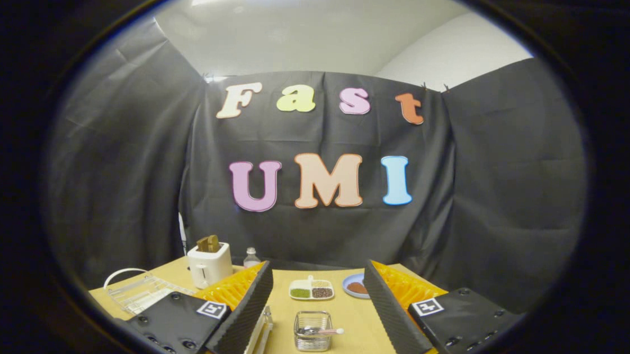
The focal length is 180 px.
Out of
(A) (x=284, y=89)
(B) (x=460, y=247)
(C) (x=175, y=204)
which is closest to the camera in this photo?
(B) (x=460, y=247)

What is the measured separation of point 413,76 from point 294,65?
1.66 meters

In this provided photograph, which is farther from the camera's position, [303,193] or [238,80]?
[238,80]

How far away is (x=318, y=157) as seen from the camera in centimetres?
101.7

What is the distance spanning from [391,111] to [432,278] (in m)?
1.32

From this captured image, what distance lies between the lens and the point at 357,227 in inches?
36.20

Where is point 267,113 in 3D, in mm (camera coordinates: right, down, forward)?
(-305, -471, 1103)

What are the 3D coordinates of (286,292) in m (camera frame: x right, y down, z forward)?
(-0.108, 0.473, 0.531)

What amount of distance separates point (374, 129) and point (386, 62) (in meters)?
2.40

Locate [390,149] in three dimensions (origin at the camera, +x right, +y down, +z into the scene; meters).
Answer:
(0.453, -0.195, 1.042)

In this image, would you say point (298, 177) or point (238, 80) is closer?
point (298, 177)

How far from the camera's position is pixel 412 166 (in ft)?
3.31

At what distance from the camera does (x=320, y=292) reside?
20.68 inches

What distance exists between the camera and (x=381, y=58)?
2233 millimetres

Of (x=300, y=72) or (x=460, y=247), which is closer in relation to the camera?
(x=460, y=247)

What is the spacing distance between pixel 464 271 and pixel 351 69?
3255 mm

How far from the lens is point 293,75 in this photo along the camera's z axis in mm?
1195

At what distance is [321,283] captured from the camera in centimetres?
59.0

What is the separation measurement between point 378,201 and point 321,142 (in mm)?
498

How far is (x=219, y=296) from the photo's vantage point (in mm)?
74

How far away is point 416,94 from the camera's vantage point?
1.16 metres

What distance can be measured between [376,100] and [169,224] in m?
1.64

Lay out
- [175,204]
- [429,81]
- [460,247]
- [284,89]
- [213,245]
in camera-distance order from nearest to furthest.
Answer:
[213,245]
[460,247]
[175,204]
[284,89]
[429,81]
